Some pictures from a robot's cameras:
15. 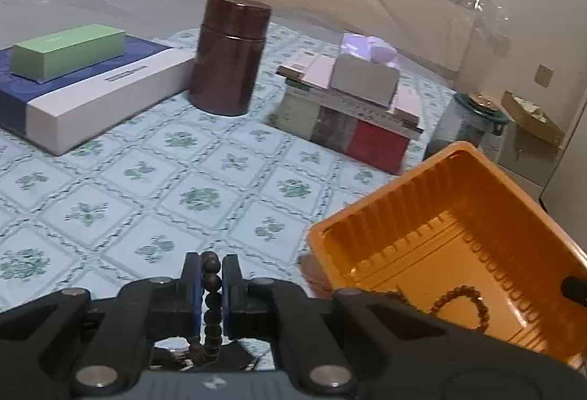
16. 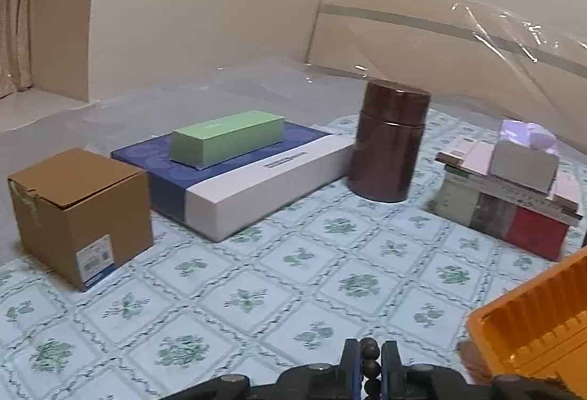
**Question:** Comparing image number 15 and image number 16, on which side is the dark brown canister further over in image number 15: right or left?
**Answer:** Left.

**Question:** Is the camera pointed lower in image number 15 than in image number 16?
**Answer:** Yes.

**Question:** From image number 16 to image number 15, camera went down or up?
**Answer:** Down.

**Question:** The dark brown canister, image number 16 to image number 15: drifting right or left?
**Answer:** Left.

